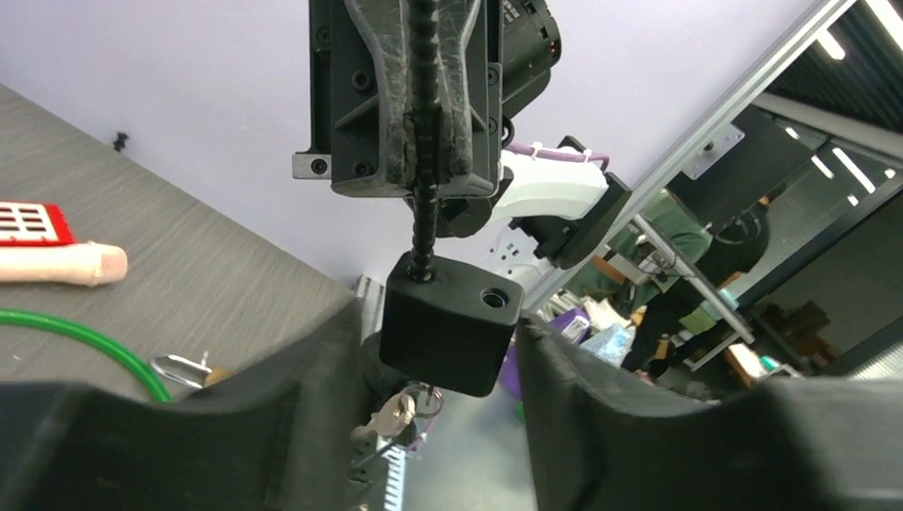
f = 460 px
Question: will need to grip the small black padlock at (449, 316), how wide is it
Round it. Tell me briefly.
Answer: Probably around 3 cm.

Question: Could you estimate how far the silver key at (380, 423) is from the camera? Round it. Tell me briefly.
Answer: Roughly 58 cm.

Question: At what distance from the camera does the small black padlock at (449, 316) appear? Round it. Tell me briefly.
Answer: I'd estimate 11 cm.

